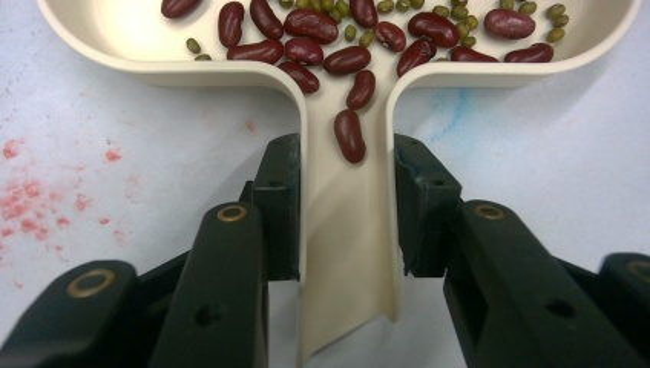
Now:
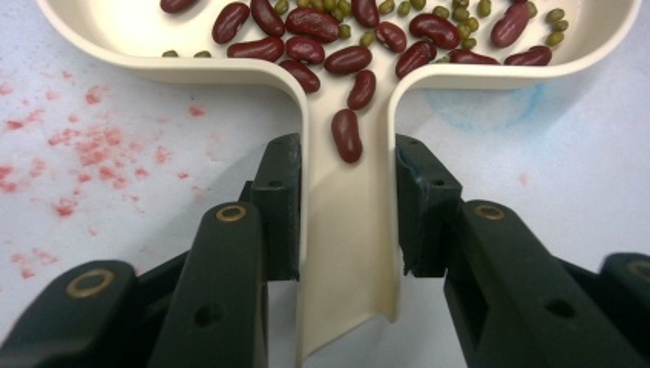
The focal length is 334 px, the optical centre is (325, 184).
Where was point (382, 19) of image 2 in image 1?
moved
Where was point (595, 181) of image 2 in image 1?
[531, 189]
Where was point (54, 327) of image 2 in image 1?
on the gripper
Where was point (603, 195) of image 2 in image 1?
[540, 203]
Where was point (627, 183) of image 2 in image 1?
[565, 188]
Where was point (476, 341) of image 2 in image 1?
on the gripper
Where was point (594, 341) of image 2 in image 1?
on the gripper
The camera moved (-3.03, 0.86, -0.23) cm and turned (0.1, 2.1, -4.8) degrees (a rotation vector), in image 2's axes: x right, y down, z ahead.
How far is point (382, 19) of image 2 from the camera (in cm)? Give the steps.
Same point in image 1: it moved, so can't triangulate
Estimated depth ≈ 10.4 cm
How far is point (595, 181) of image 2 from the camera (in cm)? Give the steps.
Same point in image 1: (531, 189)
Lens distortion: small
With the camera's turn undone = (531, 189) rotated by (-0.1, -2.1, 4.8) degrees = (513, 206)
Shift in x = 513 - 595 = -82 px
Pixels from centre = 513 - 325 = 188 px
Depth = (focal length × move right - pixels from centre × move ahead) / shift = (334 × (-3.03) - 188 × (-0.23)) / (-82) = (-1012.02 - (-43.24)) / (-82) = -968.78 / (-82) = 11.8 cm
